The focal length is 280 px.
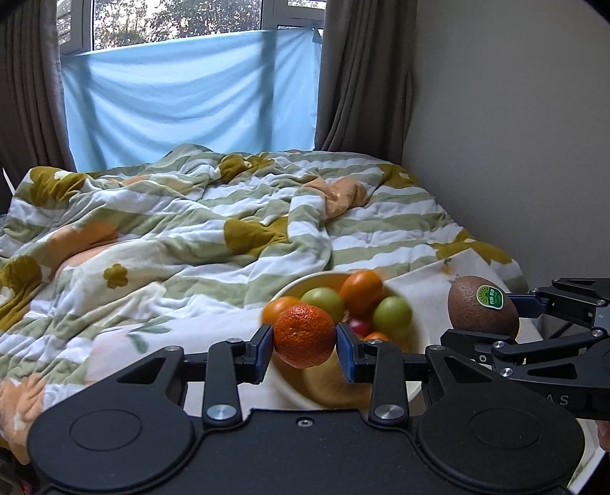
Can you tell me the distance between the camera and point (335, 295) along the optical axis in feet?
1.064

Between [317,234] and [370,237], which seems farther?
[370,237]

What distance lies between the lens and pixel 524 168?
2.250 ft

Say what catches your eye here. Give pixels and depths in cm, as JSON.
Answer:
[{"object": "bowl", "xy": [414, 335], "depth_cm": 32.3}]

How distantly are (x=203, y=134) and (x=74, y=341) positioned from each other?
113.2 cm

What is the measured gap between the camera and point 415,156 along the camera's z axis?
123.5 centimetres

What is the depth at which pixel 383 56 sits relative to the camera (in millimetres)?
1036

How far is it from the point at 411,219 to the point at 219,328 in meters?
0.727

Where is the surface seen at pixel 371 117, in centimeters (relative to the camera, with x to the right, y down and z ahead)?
(33.6, -74.9, 126.7)

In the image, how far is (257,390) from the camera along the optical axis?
11.04 inches

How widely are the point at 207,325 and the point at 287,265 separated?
0.920 feet

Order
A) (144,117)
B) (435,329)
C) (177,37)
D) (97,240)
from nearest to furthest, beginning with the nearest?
(435,329) < (97,240) < (177,37) < (144,117)

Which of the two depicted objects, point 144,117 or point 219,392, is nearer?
point 219,392

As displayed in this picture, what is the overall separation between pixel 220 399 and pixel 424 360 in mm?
72

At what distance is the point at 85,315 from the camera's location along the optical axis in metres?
0.507

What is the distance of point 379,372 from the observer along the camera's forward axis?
0.272 feet

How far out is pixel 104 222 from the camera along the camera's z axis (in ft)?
2.143

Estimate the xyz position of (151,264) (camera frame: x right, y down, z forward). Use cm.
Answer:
(-37.0, -0.2, 61.3)
